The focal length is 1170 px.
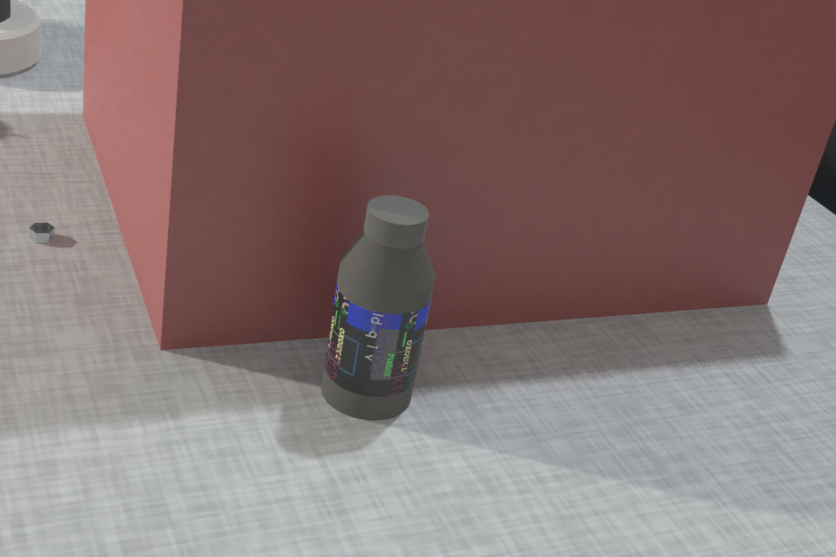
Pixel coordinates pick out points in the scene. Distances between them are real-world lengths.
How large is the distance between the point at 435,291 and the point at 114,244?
0.650 ft

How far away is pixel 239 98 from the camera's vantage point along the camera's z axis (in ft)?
1.836

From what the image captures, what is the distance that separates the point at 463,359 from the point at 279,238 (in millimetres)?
128

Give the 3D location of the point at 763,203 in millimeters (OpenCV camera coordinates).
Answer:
(214, -47, 724)

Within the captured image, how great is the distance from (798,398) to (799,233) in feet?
0.766

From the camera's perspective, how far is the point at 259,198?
0.593 metres

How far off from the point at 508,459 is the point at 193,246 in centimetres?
19.2

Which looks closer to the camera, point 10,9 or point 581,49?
point 581,49

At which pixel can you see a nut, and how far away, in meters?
(42, 232), 0.689 meters

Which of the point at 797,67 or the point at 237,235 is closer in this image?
the point at 237,235

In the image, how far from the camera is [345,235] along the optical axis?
0.624 metres

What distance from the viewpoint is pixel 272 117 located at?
0.571 meters

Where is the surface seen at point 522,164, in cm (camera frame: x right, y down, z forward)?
(5.8, -6.2, 64.2)

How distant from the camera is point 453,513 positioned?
0.546m

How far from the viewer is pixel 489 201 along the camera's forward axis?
2.122 ft

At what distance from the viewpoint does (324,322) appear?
64.9 cm

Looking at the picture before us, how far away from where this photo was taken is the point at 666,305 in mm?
741
